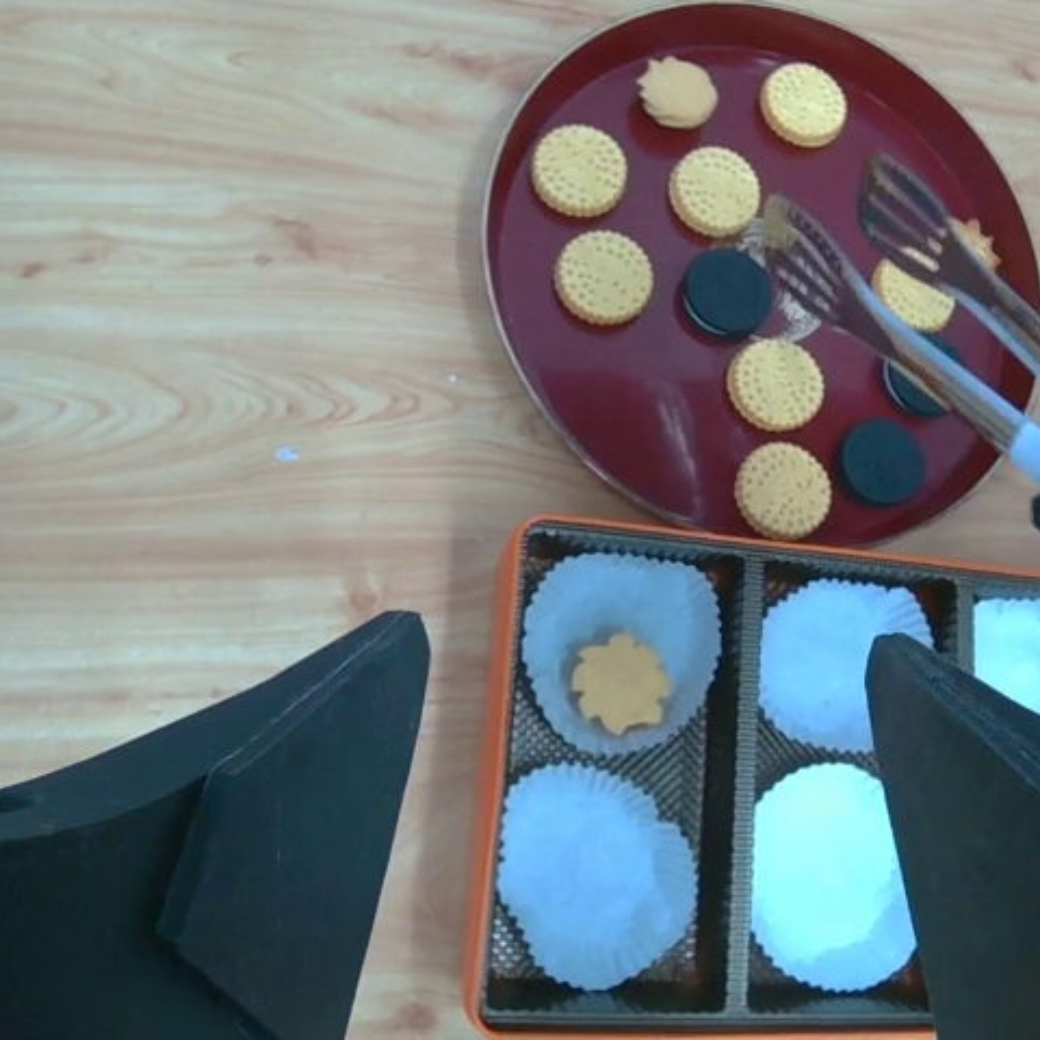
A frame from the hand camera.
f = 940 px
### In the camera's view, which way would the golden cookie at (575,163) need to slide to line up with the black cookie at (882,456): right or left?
right

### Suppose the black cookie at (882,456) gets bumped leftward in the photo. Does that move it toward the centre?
yes

